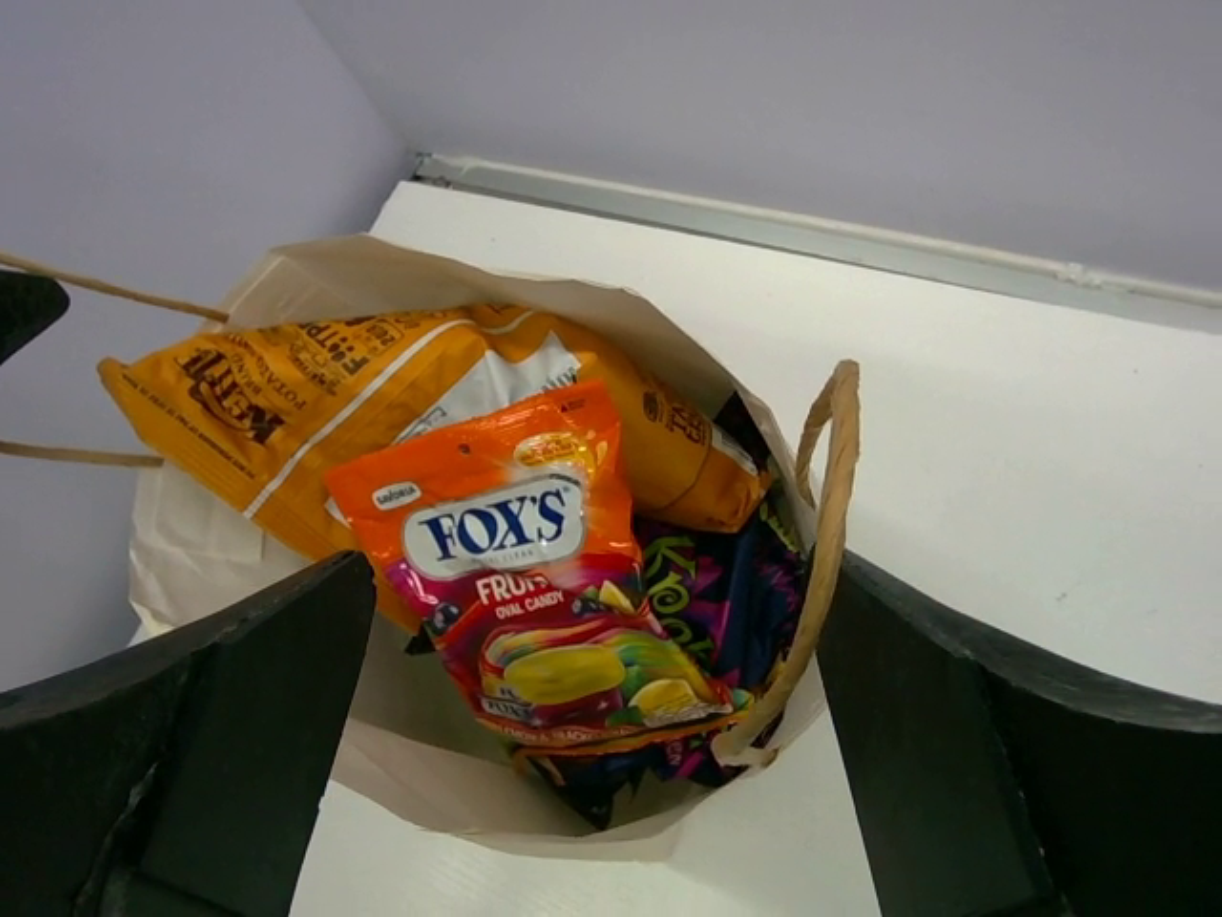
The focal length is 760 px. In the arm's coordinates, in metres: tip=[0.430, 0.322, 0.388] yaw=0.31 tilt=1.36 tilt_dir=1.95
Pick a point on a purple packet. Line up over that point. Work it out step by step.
Purple packet: at (716, 591)
Where the gripper would land: (733, 703)
Offset right in the image ≈ -0.004 m
Offset up in the image ≈ 0.047 m
Image right, in the arm's axes = (cos(yaw), sin(yaw)) = (cos(0.31), sin(0.31)) = (0.952, 0.305)
Image up, in the arm's axes = (-sin(yaw), cos(yaw)) = (-0.305, 0.952)
Move = offset right · image right + offset up · image up = -0.004 · (0.952, 0.305) + 0.047 · (-0.305, 0.952) = (-0.018, 0.044) m
New position = tip + move = (0.430, 0.322) + (-0.018, 0.044) = (0.412, 0.366) m
Distance to move = √((-0.018)² + 0.044²) = 0.048 m
Already lined up (within 0.02 m)? 0.048 ≥ 0.02, so no
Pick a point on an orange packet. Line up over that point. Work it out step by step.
Orange packet: at (382, 411)
Where the gripper would land: (733, 703)
Offset right in the image ≈ -0.120 m
Offset up in the image ≈ 0.108 m
Image right, in the arm's axes = (cos(yaw), sin(yaw)) = (cos(0.31), sin(0.31)) = (0.952, 0.305)
Image up, in the arm's axes = (-sin(yaw), cos(yaw)) = (-0.305, 0.952)
Move = offset right · image right + offset up · image up = -0.120 · (0.952, 0.305) + 0.108 · (-0.305, 0.952) = (-0.147, 0.066) m
New position = tip + move = (0.430, 0.322) + (-0.147, 0.066) = (0.283, 0.388) m
Distance to move = √((-0.147)² + 0.066²) = 0.161 m
Already lined up (within 0.02 m)? 0.161 ≥ 0.02, so no
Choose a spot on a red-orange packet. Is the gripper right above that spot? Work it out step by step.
Red-orange packet: at (526, 574)
Where the gripper would land: (733, 703)
Offset right in the image ≈ -0.068 m
Offset up in the image ≈ 0.044 m
Image right, in the arm's axes = (cos(yaw), sin(yaw)) = (cos(0.31), sin(0.31)) = (0.952, 0.305)
Image up, in the arm's axes = (-sin(yaw), cos(yaw)) = (-0.305, 0.952)
Move = offset right · image right + offset up · image up = -0.068 · (0.952, 0.305) + 0.044 · (-0.305, 0.952) = (-0.078, 0.021) m
New position = tip + move = (0.430, 0.322) + (-0.078, 0.021) = (0.352, 0.343) m
Distance to move = √((-0.078)² + 0.021²) = 0.081 m
Lined up (within 0.02 m)? 0.081 ≥ 0.02, so no
